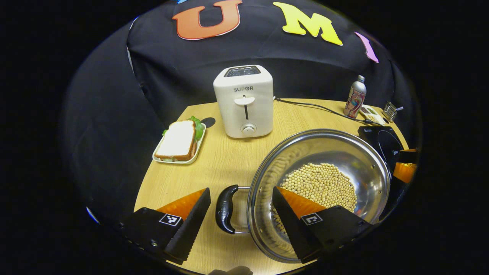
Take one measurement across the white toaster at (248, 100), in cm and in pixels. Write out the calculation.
Actual size ≈ 10.6 cm
Opposite edges: (218, 104), (273, 98)
Size in the image = √((273 - 218)² + (104 - 98)²) = 55 px
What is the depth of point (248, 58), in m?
0.378
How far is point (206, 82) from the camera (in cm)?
44.2
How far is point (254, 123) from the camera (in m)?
0.252
